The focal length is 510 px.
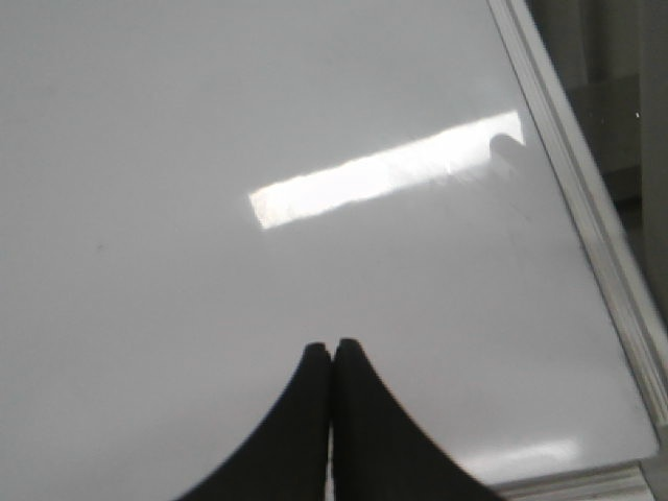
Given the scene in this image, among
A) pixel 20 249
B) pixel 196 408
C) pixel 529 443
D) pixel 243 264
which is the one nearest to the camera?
pixel 529 443

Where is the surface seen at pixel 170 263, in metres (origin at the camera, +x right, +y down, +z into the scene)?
(-0.093, 0.013, 0.286)

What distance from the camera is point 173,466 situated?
0.801ft

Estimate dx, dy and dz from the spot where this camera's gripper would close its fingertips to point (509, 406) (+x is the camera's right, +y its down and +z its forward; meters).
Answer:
(0.075, 0.042, 0.109)

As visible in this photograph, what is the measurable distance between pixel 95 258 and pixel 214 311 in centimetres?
8.3

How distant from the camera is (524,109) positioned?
0.914 ft

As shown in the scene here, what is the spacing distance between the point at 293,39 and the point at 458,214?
15.9 cm

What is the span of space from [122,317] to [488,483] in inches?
7.87

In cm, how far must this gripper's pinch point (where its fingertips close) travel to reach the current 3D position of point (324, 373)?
2.3

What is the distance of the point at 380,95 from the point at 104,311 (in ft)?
0.647

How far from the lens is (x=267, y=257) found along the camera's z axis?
277mm

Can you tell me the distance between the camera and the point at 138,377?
264 millimetres

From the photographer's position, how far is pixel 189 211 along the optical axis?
0.297 metres

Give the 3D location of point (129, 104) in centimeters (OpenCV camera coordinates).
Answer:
(-13.4, -8.7, 33.2)

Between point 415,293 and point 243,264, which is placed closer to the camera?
point 415,293

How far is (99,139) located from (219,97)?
0.266 feet

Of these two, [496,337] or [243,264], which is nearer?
[496,337]

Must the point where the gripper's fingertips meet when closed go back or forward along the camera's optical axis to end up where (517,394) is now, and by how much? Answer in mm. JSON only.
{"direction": "forward", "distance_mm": 110}

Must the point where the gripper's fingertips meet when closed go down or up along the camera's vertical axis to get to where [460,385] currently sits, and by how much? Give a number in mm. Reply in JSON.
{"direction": "down", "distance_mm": 35}

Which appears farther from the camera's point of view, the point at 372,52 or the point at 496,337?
the point at 372,52

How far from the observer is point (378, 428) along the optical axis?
0.078 m

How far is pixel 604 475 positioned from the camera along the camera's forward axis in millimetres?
209

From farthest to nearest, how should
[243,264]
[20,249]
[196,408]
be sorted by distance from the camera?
[20,249] > [243,264] > [196,408]

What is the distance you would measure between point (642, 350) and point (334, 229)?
0.154 meters

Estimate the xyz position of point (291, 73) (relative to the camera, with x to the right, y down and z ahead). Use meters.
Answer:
(-0.029, -0.103, 0.319)

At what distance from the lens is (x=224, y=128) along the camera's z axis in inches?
12.30

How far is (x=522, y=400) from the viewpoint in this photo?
226 mm
